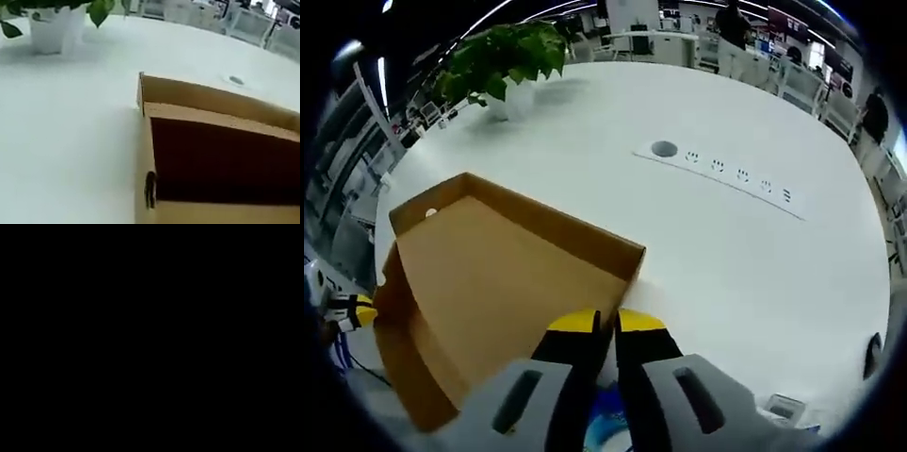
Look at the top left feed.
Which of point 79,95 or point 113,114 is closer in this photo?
point 113,114

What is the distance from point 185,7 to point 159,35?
2164mm

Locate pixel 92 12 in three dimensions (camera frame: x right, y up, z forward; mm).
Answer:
(-117, 217, 431)

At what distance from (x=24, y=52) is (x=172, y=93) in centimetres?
44.7

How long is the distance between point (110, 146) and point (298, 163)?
238mm

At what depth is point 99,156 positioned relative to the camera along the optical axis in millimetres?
271

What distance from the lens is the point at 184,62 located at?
23.08 inches

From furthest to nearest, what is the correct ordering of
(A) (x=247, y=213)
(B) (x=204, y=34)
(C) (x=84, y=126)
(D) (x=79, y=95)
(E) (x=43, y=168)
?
1. (B) (x=204, y=34)
2. (D) (x=79, y=95)
3. (C) (x=84, y=126)
4. (E) (x=43, y=168)
5. (A) (x=247, y=213)

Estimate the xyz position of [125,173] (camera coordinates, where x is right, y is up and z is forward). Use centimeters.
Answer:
(-2.9, -7.1, 25.5)

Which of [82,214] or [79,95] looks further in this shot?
[79,95]

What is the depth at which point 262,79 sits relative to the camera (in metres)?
0.636

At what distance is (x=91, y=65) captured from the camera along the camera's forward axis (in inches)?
19.05

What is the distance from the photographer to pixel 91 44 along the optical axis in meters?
0.605

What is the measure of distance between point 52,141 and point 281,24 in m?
3.248

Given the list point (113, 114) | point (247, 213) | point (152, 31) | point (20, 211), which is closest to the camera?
point (20, 211)

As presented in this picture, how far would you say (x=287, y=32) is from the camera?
2605 mm

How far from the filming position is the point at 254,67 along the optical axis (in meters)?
0.714

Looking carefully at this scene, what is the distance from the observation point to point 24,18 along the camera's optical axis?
89.6 centimetres

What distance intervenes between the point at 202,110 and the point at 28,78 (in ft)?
1.132

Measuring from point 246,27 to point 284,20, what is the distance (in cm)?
124.4

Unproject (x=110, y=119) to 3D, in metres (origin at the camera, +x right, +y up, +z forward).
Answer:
(-0.058, -0.011, 0.333)

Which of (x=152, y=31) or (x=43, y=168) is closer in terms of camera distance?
(x=43, y=168)

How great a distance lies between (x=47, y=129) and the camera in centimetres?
29.7
